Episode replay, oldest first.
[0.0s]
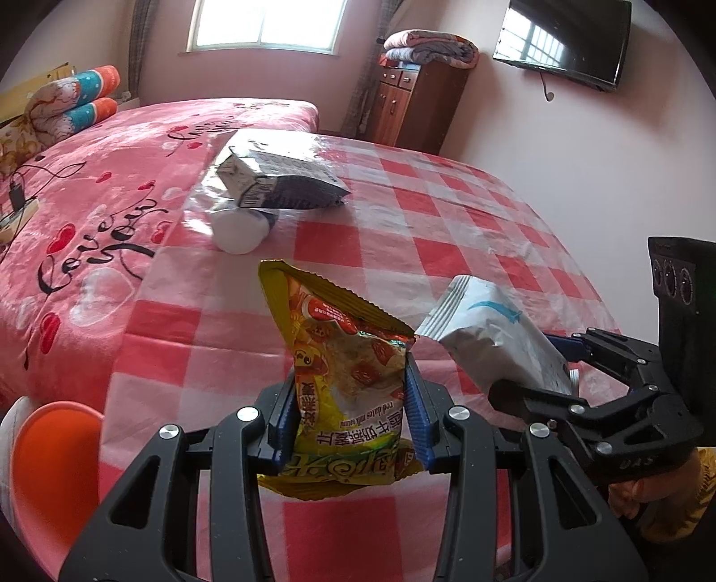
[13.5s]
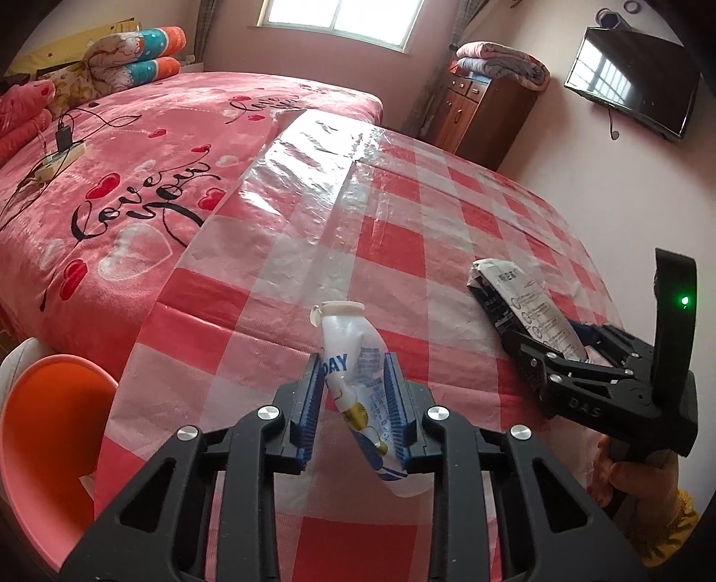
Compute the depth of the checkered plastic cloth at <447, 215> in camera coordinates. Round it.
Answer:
The depth is 28 cm.
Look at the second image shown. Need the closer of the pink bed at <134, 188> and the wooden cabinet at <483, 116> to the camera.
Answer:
It's the pink bed.
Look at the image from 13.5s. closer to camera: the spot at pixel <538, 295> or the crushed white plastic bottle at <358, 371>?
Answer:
The crushed white plastic bottle at <358, 371> is closest.
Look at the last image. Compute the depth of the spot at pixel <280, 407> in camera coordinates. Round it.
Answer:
It's about 8 cm away.
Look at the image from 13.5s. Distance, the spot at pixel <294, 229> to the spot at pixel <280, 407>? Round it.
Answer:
The distance is about 14 cm.
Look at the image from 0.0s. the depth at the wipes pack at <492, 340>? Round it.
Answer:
That's 12 cm.
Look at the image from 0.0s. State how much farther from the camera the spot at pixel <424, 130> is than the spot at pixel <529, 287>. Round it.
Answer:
by 116 cm
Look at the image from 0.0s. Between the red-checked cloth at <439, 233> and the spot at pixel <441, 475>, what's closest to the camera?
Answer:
The spot at pixel <441, 475> is the nearer one.
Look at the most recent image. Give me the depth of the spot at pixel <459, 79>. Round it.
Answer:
Estimated at 145 cm.
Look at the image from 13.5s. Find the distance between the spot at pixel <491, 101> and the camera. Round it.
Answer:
About 112 cm.
